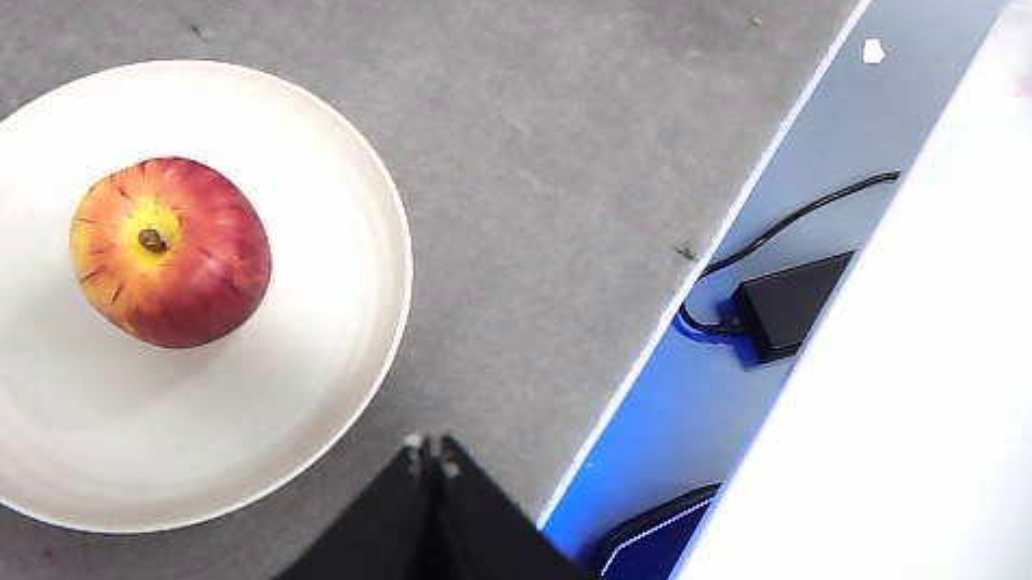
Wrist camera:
Would a gripper entering from the right border of the photo reach the apple sooner than one entering from the left border?
a: yes
b: no
b
Suppose the image is cut in two down the middle and only the right piece is saved. Is the apple in the saved piece?
a: yes
b: no
b
To spot the plate at pixel (91, 427) near the beginning of an edge-to-edge sweep of the photo, should the sweep begin at the right or left edge?
a: right
b: left
b
False or true: the plate at pixel (91, 427) is not larger than the apple in real life?
a: false
b: true
a
